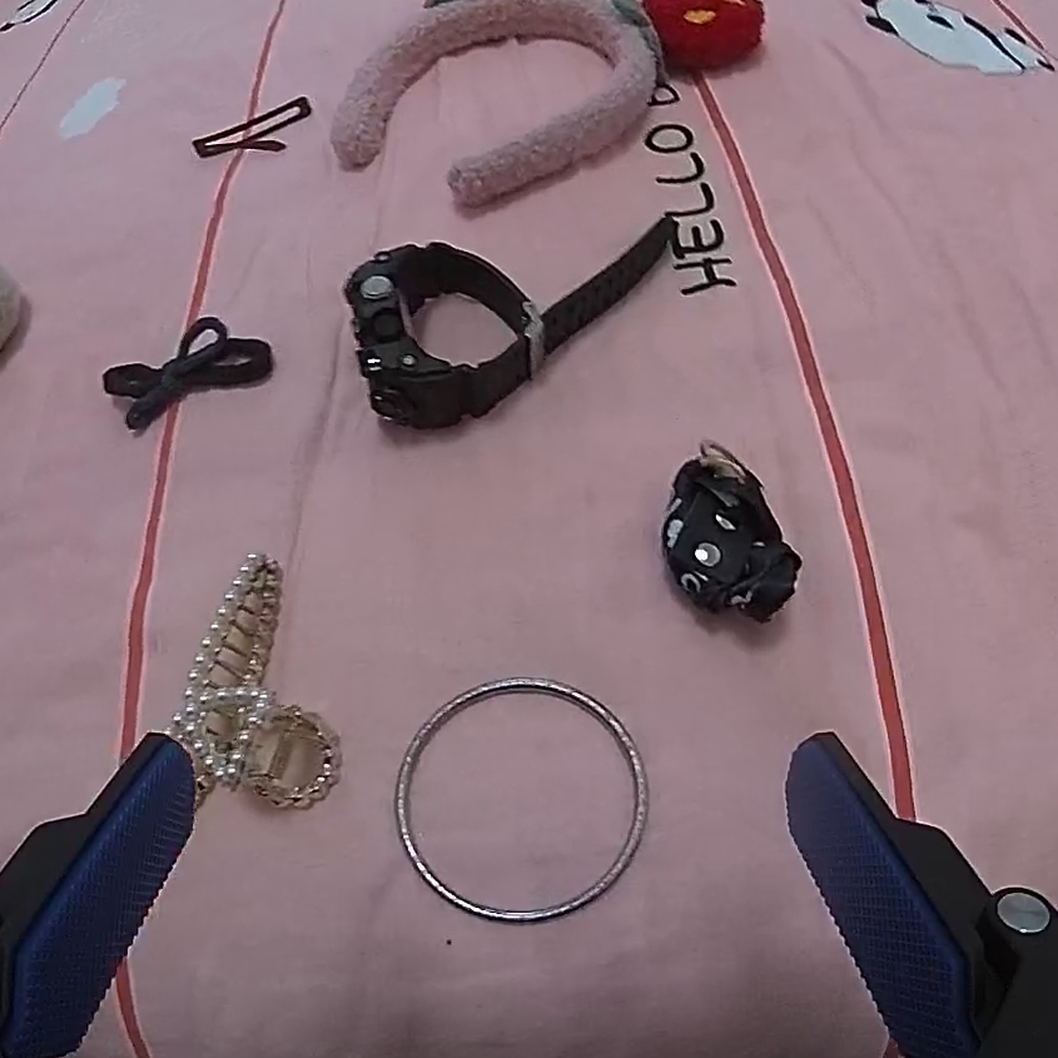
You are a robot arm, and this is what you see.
Width of the black dotted scrunchie near (724, 550) please. Answer in centimeters.
About 3.5 centimetres.
What's the physical length of the black dotted scrunchie near (724, 550) (centimeters)?
About 5.1 centimetres.
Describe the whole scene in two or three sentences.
Several accessories are spread out on a printed fabric surface, including a wristwatch, a fuzzy headband, a beaded claw clip, a round bangle and some smaller hair items. The two jaws of a gripper reach in from the lower corners.
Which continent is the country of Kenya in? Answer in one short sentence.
Kenya is in Africa.
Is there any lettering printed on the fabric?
Yes, the word "HELLO" can be read on the fabric.
How much is the distance from the pearl hair clip near (249, 699) to the pink headband near (498, 82) (centimeters)?
About 31.9 centimetres.
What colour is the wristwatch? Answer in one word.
Black
